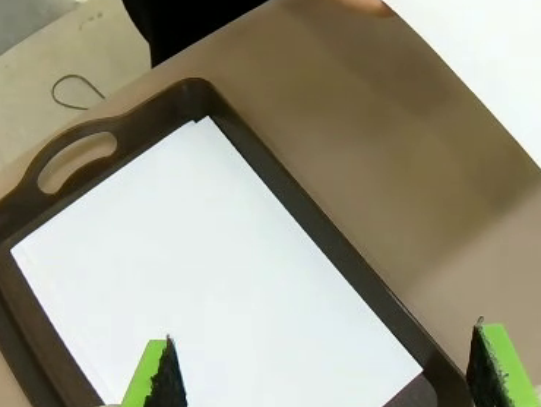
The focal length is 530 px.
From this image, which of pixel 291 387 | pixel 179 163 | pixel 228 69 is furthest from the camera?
pixel 228 69

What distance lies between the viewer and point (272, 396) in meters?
0.402

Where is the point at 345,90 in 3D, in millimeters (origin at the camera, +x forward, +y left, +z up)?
(509, -74, 112)

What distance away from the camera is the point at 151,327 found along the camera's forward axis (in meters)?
0.422

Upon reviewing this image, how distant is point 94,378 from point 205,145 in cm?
22.8

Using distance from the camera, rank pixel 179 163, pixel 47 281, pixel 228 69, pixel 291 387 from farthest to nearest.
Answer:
pixel 228 69
pixel 179 163
pixel 47 281
pixel 291 387

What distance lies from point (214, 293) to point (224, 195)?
88mm

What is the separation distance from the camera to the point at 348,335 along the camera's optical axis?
1.377ft

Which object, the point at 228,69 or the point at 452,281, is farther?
the point at 228,69

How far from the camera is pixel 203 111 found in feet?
1.599

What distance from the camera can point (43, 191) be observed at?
456 millimetres

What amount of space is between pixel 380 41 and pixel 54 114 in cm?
122.5

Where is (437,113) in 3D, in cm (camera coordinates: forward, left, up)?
(50.0, -16.5, 8.9)

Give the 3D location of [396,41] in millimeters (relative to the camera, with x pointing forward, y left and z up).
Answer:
(533, -134, 172)

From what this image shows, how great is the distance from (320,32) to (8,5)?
1.575 meters

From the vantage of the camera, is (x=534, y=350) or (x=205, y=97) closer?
(x=534, y=350)

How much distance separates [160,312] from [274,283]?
0.322 feet

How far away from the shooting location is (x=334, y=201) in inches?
18.43

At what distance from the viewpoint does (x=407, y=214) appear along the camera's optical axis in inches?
18.21

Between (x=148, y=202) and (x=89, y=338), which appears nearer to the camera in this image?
(x=89, y=338)

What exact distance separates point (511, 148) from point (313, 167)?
0.201m

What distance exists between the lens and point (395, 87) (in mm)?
511

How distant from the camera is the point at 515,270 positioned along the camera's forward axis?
44.2 centimetres
